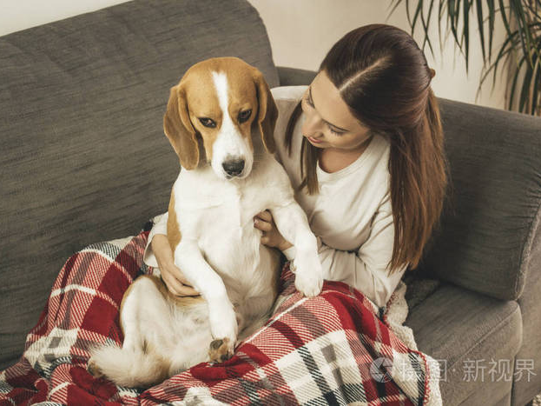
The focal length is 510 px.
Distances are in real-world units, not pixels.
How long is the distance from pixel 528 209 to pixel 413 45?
58 centimetres

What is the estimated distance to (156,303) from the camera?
52.1 inches

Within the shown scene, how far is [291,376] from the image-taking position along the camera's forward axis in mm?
1086

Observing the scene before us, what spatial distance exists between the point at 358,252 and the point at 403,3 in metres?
1.72

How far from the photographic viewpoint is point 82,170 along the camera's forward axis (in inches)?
56.5

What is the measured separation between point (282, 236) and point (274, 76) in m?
0.78

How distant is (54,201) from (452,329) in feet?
3.82

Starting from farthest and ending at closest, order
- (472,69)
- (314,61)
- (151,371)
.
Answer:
1. (472,69)
2. (314,61)
3. (151,371)

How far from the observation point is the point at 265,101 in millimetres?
1232

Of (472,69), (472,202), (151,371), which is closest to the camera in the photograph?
(151,371)

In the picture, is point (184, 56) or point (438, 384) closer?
point (438, 384)

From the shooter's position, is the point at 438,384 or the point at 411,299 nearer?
the point at 438,384

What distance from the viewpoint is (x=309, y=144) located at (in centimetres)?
142

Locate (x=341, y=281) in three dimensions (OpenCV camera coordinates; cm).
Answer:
(20, 22, 143)

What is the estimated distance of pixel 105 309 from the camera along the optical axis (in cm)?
134

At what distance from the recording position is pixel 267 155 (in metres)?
1.34

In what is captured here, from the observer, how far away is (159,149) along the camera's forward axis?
1572mm

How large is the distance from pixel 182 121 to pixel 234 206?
0.25 meters

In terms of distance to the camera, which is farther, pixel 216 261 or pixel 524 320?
pixel 524 320

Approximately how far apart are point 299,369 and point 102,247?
0.68 metres

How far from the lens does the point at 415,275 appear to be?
1.72 m

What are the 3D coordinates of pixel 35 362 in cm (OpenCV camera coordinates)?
(-61, 41, 131)

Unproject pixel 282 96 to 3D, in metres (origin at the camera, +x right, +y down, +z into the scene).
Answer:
(0.04, -0.32, 1.56)
